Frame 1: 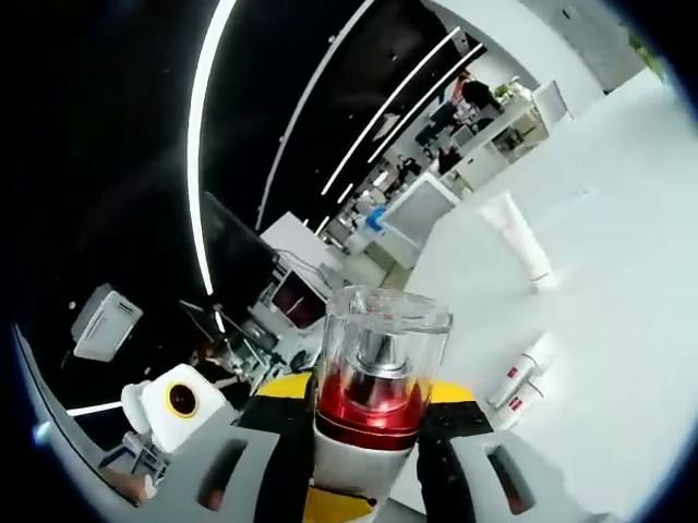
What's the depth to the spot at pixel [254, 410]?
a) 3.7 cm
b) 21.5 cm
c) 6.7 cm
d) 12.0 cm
c
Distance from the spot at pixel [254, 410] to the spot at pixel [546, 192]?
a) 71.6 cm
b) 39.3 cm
a
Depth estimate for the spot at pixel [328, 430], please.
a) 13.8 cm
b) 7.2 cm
b
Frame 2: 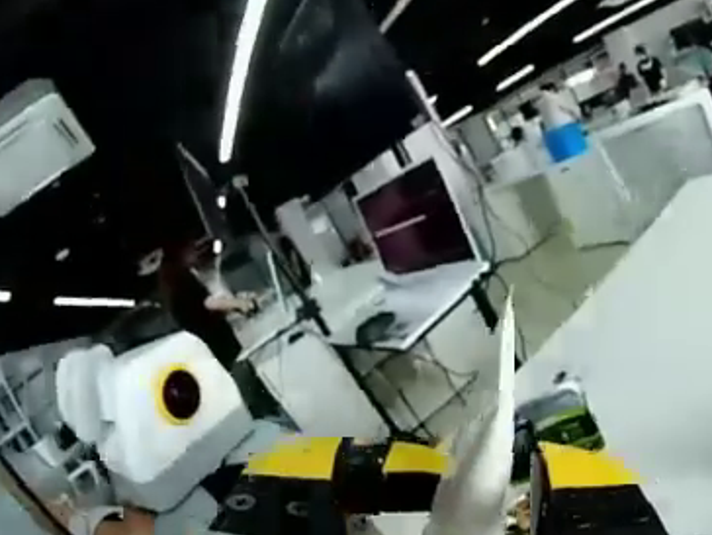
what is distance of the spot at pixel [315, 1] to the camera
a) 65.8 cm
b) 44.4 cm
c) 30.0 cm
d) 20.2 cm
a
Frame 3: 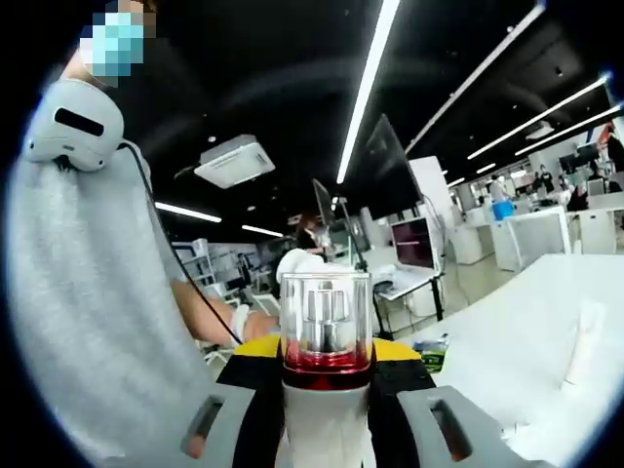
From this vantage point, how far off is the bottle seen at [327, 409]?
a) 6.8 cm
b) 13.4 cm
a
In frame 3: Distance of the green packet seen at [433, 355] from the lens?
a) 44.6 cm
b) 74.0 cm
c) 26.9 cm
a
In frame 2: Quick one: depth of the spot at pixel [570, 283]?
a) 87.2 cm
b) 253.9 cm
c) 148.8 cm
b
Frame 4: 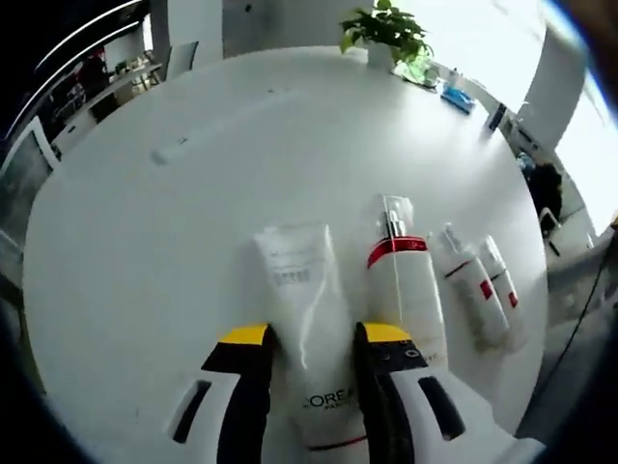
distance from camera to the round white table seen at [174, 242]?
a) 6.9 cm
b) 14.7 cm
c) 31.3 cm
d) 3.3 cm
b
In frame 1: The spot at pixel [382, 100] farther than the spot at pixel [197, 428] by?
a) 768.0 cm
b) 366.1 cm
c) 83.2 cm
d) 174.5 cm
b
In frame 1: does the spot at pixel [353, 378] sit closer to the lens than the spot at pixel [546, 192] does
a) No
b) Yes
b
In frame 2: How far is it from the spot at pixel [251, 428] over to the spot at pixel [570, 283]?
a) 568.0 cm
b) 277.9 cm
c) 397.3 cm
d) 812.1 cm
b
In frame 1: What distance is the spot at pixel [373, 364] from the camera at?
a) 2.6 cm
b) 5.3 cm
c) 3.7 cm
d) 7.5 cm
d
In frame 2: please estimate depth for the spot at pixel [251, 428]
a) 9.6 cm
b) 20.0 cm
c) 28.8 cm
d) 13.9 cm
b
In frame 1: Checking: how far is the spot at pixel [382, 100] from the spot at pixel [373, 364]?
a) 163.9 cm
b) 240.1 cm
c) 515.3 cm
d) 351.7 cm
c
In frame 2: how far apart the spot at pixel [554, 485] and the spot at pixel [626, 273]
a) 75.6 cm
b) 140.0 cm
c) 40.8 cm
a
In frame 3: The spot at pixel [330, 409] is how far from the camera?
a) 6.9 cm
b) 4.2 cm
a
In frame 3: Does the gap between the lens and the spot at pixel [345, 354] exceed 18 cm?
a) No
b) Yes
a
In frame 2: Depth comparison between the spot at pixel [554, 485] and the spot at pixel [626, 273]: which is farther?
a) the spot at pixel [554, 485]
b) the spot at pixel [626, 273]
b
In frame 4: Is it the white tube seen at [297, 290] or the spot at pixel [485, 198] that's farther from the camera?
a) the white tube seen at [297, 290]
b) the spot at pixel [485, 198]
b
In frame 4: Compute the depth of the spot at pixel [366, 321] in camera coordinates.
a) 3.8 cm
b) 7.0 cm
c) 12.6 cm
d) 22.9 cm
c
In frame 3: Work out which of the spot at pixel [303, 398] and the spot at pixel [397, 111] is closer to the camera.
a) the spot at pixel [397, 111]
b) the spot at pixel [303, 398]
b
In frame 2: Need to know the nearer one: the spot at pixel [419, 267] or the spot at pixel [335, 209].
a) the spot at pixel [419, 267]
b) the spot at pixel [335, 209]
a
